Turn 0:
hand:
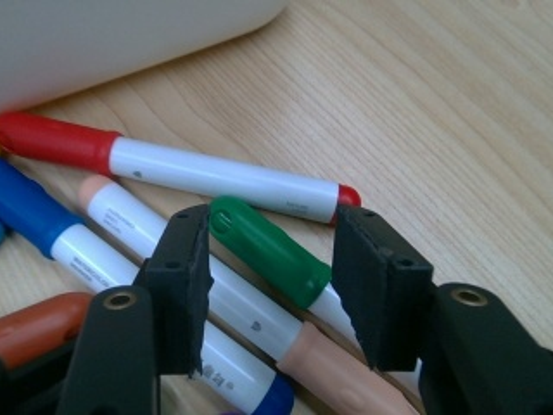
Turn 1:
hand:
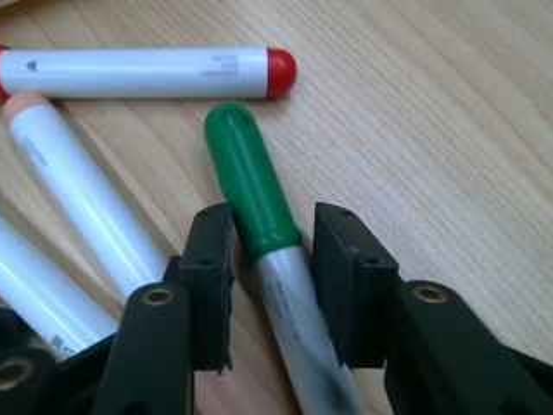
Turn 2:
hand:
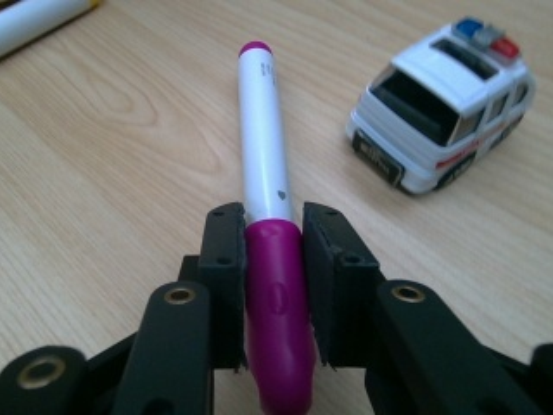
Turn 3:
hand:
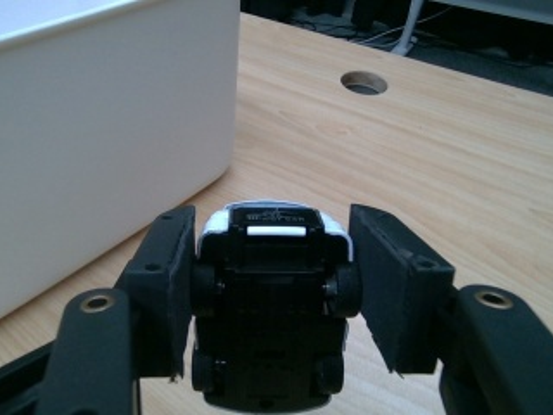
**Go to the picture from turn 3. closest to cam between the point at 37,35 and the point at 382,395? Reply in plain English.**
Looks like the point at 37,35.

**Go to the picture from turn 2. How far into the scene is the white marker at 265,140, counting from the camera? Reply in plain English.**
11.4 centimetres from the camera.

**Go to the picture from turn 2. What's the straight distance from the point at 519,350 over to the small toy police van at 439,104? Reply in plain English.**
About 7.6 centimetres.

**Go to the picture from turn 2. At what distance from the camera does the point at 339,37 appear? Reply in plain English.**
Approximately 18.4 centimetres.

